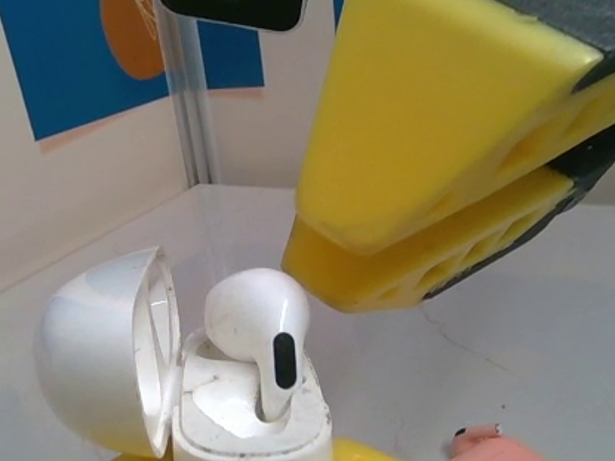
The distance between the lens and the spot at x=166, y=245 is 25.3 in.
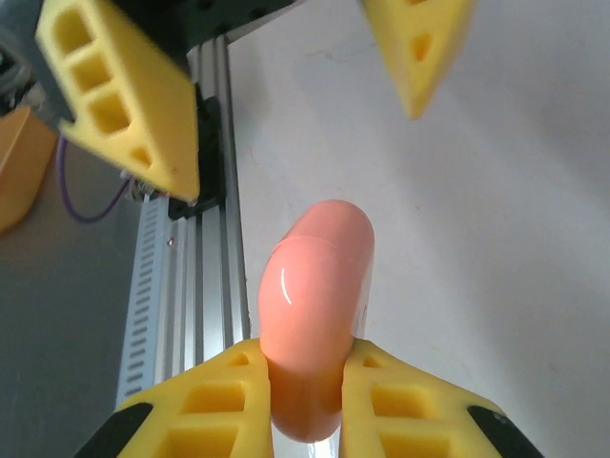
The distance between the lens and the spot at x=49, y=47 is 4.0 in.
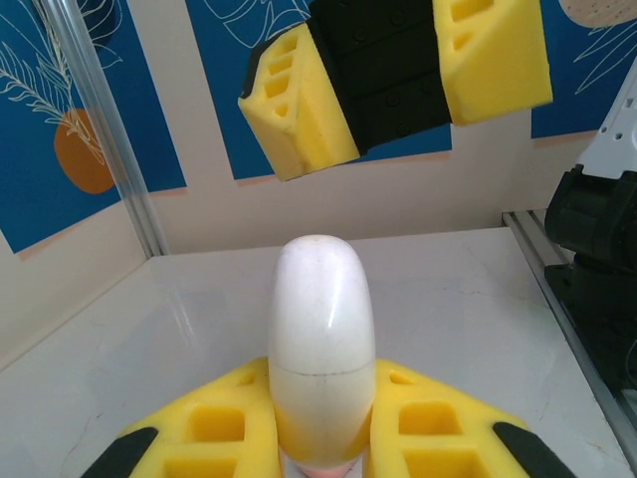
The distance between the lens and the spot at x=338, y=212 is 29.9 in.
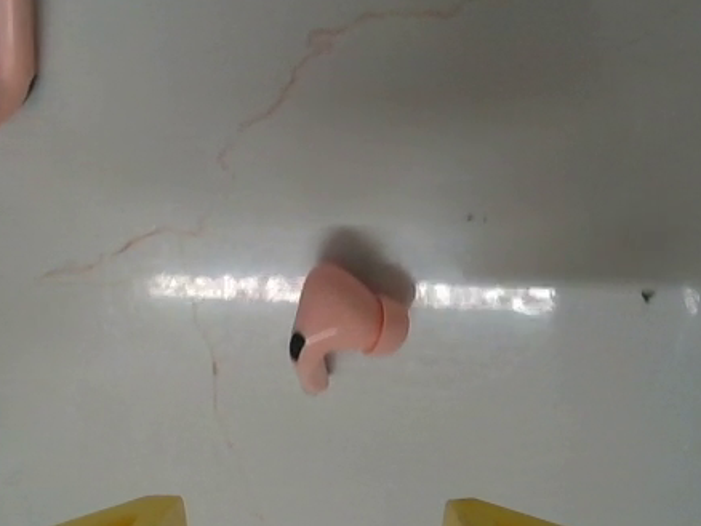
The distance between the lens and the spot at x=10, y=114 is 4.6 in.
